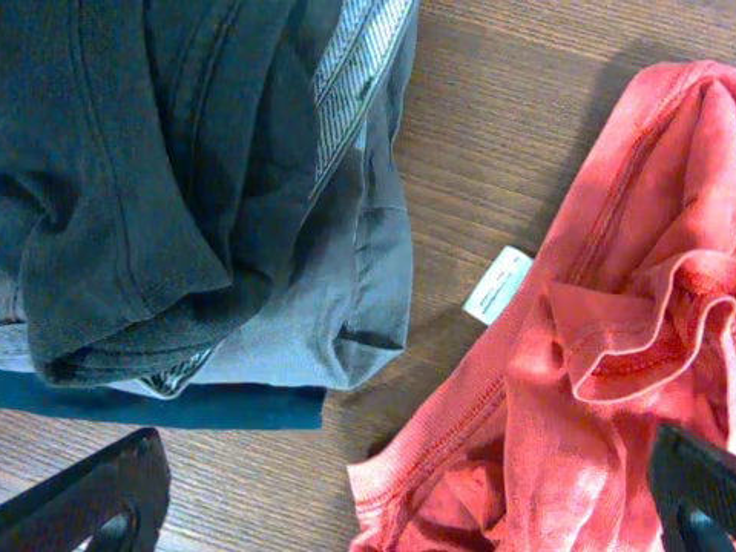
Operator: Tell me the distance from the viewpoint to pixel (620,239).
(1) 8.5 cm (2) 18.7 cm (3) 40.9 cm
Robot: (2)
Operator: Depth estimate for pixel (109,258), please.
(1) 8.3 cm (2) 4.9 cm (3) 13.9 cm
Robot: (3)
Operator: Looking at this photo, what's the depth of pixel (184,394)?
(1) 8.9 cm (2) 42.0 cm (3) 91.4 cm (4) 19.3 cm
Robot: (4)
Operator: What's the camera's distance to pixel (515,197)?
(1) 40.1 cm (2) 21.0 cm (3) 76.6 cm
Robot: (2)
